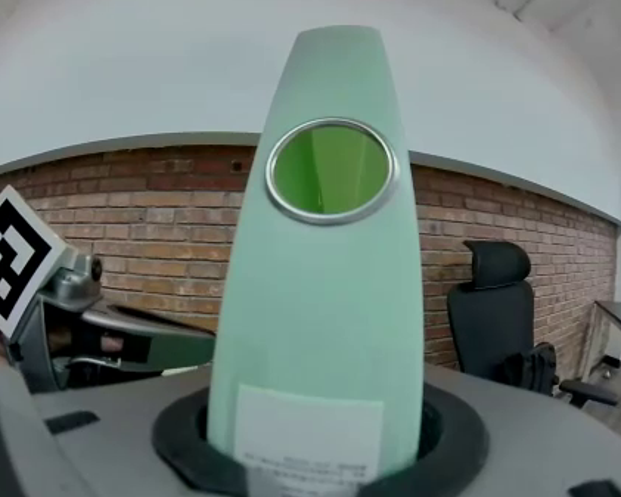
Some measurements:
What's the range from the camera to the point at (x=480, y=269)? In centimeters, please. 57.0
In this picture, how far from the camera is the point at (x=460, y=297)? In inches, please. 22.8
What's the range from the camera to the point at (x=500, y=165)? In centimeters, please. 66.4
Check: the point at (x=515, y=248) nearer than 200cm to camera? yes
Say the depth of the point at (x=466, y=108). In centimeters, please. 65.2
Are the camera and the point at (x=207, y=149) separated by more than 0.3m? yes
